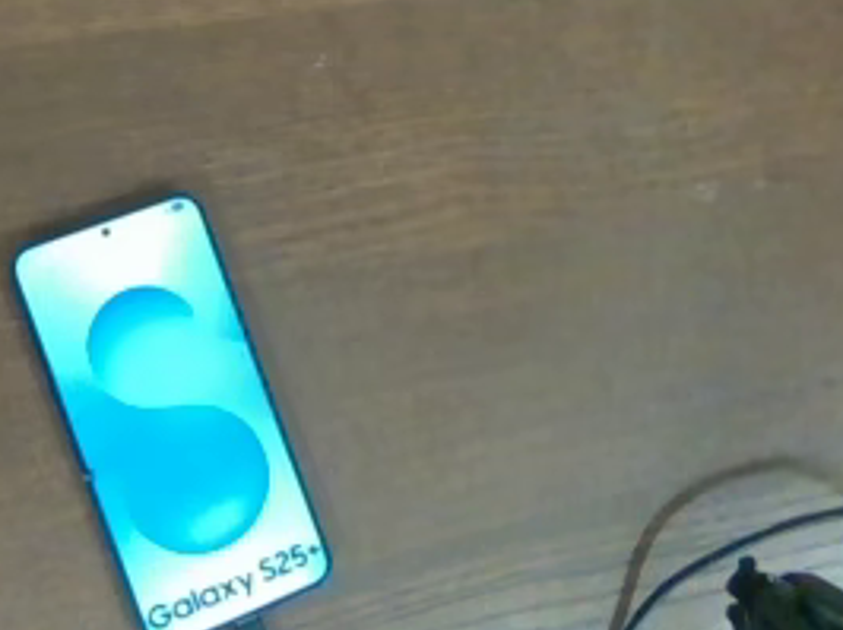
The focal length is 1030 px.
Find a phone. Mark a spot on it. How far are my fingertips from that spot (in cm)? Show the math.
Where the fingertips would meet: pixel (273, 619), depth ~ 9.5 cm
Phone: pixel (160, 384), depth ~ 38.4 cm
Forward = object depth - fingertip depth = 38.4 - 9.5 = 28.9 cm
Right of the fingertips ~ -4.5 cm
Down from the fingertips ~ 1.5 cm
Straight-line distance = sqrt(forward**2 + right**2 + down**2) = sqrt(28.9**2 + (-4.5)**2 + 1.5**2) = 29.3 cm
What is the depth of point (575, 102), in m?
0.444
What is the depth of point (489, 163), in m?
0.433
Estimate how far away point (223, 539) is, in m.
0.385
